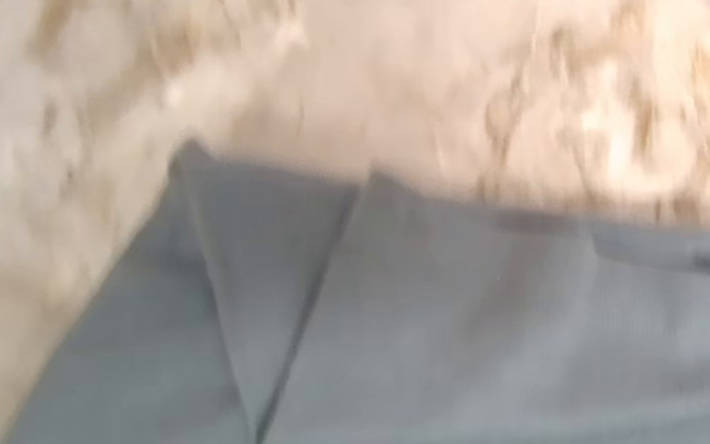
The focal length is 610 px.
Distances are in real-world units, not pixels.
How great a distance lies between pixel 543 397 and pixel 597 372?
22 mm

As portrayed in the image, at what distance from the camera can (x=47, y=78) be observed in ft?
0.729

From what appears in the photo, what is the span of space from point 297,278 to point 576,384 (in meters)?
0.098

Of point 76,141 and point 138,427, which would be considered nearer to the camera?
point 138,427

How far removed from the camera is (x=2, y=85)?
22.1 centimetres

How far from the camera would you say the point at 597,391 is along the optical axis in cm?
19.8

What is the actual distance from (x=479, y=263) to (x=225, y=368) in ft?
0.273

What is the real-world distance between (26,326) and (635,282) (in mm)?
188

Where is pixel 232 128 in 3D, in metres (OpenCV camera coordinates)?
(-0.036, -0.028, 0.220)

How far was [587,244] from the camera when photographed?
8.31 inches

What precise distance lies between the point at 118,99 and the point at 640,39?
190mm

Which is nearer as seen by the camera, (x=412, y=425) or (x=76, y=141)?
(x=412, y=425)

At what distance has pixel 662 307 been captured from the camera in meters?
0.205

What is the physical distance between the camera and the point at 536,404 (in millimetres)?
197

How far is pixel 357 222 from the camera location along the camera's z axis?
0.212 meters

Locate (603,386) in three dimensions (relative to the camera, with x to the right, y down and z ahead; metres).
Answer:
(0.085, 0.054, 0.198)

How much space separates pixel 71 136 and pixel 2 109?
20 mm

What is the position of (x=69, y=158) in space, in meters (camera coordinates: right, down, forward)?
(-0.080, -0.017, 0.215)

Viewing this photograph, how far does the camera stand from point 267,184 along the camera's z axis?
0.215m

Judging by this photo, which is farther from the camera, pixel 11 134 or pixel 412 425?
pixel 11 134

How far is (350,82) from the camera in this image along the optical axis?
225 mm
